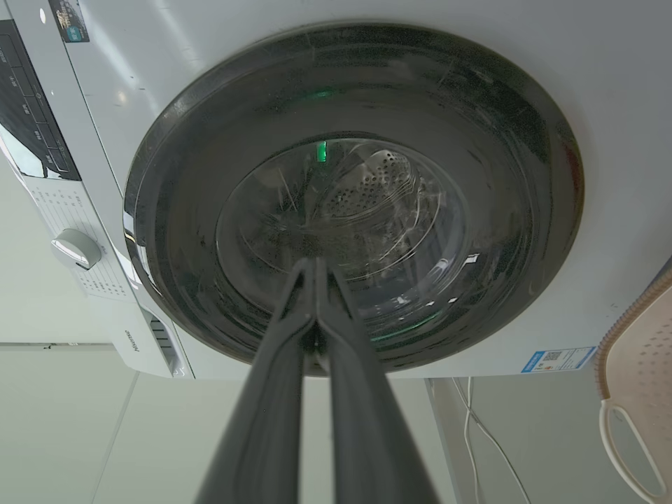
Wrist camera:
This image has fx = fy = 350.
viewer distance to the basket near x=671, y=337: 421 millimetres
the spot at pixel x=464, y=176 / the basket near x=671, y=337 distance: 337 millimetres
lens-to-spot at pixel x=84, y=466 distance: 951 millimetres
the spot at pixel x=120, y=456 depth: 972 millimetres
